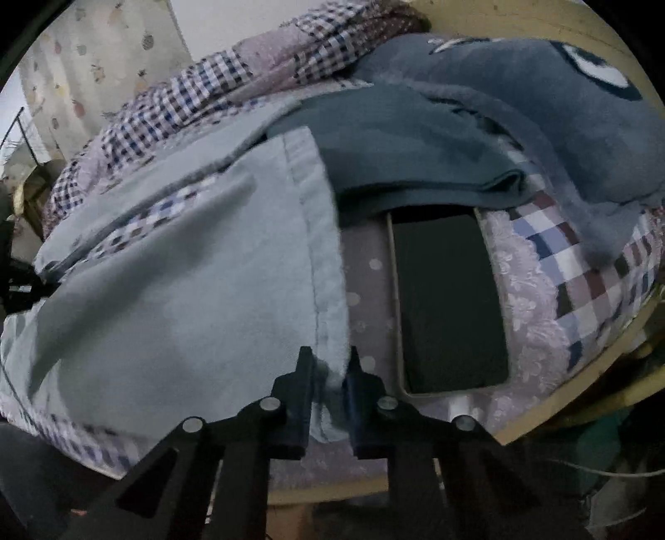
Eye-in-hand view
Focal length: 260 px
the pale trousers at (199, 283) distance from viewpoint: 17.5 centimetres
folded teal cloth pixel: (407, 158)
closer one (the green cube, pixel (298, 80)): Can't see any green cube
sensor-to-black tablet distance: 14.8 centimetres
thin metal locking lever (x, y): Not in frame
